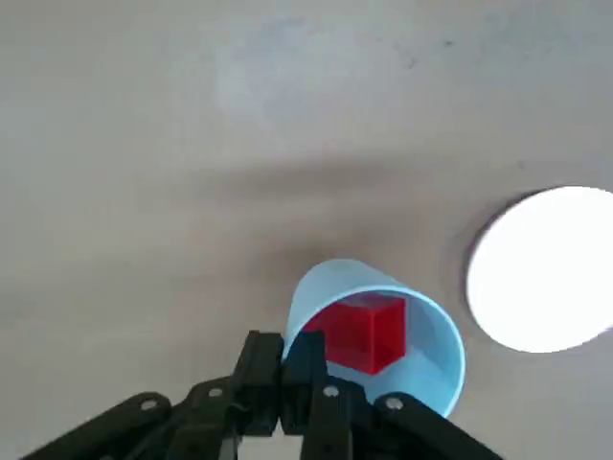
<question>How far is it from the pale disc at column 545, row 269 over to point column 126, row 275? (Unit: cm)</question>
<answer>43.5</answer>
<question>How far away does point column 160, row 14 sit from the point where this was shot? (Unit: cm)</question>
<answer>31.0</answer>
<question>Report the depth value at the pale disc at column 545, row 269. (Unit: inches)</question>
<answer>15.1</answer>
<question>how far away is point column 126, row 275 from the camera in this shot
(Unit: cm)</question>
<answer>38.1</answer>
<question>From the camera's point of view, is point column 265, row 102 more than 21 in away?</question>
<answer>No</answer>
